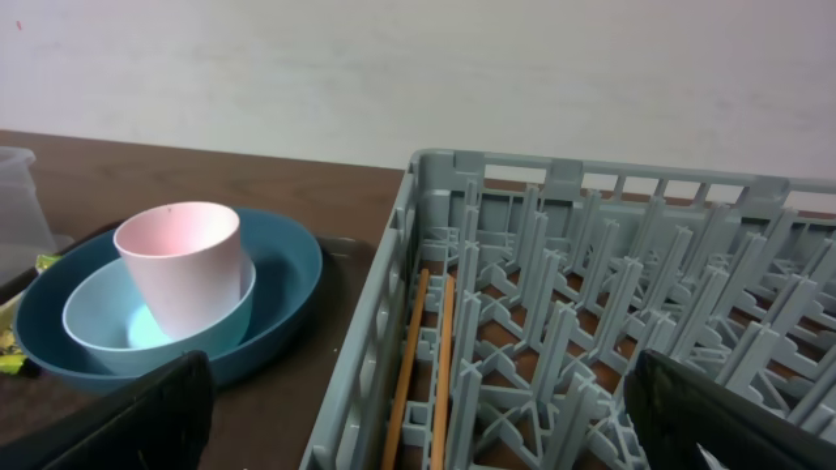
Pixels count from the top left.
**Question:** How far left/right must the TCP travel to sit in line with the pink cup in centimetres? Tell me briefly.
**Answer:** Something like 17.4 centimeters left.

**Question:** How far forward along the tool axis does the bowl at (111, 325) sit relative to the gripper's fingertips in centimetres? Tell me briefly.
**Answer:** The bowl at (111, 325): 16.5 centimeters.

**Question:** To center the gripper on the bowl at (111, 325), go left or right? Answer in a sentence.
**Answer:** That's left.

**Question:** I need the approach-axis distance from the fingertips to the pink cup. Measure in centimetres. Tell me briefly.
**Answer:** Approximately 20.6 centimeters.

